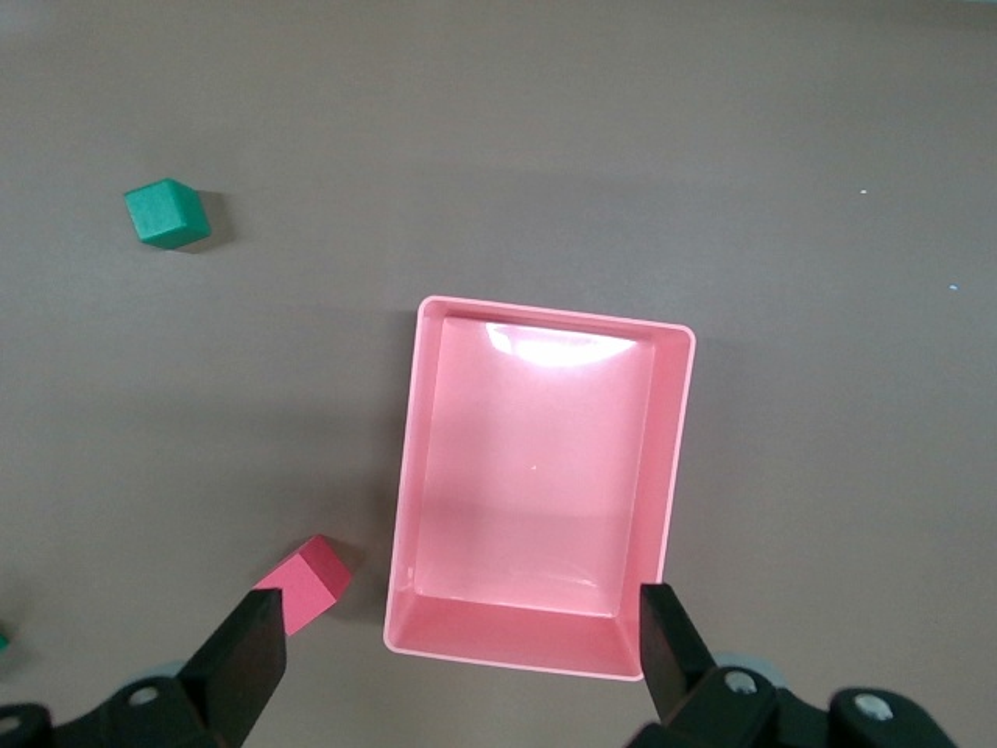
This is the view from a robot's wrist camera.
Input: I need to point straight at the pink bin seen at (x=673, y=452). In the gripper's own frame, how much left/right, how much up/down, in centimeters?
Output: 16.4 centimeters right, 4.9 centimeters down
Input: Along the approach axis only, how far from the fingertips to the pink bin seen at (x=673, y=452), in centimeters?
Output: 35.9 centimeters
